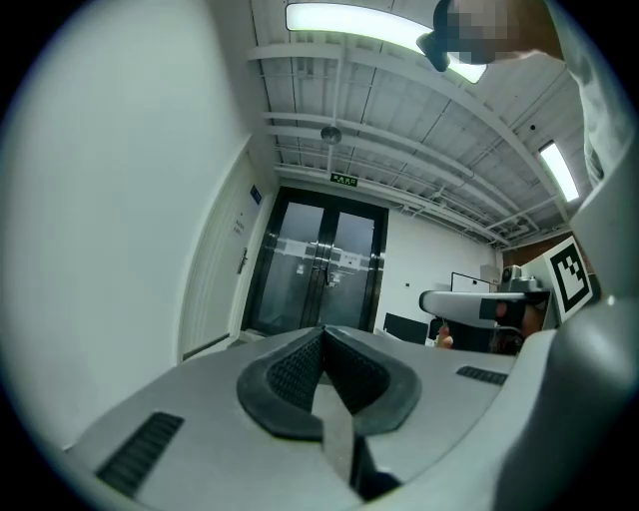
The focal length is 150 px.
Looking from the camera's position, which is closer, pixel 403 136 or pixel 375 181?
pixel 403 136

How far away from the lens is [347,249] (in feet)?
7.67

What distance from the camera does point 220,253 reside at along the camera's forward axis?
4.306 ft

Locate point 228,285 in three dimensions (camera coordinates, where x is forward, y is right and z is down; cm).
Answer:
(153.7, -104.1, 36.3)

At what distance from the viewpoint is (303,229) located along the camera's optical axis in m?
2.38

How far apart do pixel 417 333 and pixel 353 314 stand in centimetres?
108.4

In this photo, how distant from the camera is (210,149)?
0.79 metres

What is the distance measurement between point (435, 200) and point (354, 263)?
169.8cm

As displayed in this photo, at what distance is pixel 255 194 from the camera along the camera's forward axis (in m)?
1.70

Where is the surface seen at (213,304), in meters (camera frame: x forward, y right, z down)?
(1.301, -1.083, 0.518)

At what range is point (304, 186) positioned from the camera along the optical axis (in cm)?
241.7

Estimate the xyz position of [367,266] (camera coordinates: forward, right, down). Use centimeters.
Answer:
(229.6, 75.2, 20.4)

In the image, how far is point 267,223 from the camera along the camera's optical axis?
220.8 cm

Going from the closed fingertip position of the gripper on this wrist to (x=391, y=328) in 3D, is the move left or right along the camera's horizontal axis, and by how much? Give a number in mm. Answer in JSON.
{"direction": "right", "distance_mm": 862}

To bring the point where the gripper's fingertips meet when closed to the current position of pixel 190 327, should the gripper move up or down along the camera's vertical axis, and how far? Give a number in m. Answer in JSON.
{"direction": "down", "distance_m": 0.580}

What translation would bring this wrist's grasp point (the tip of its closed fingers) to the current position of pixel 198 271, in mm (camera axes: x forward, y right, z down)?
(937, -1016, 96)

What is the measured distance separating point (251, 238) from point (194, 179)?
3.833 feet

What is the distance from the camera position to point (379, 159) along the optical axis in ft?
5.64

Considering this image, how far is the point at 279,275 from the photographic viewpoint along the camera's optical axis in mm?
2220

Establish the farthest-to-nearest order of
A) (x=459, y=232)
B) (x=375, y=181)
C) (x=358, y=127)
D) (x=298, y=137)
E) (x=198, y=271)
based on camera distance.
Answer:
(x=459, y=232) → (x=375, y=181) → (x=298, y=137) → (x=358, y=127) → (x=198, y=271)

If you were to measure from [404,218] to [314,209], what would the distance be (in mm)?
1587

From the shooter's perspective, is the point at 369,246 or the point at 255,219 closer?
the point at 255,219

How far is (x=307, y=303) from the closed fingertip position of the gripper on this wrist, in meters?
2.16

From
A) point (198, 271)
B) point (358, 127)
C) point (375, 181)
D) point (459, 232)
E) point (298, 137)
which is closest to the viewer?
point (198, 271)

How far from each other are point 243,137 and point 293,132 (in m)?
0.60

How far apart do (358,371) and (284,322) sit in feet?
7.55

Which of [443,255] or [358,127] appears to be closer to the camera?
[358,127]
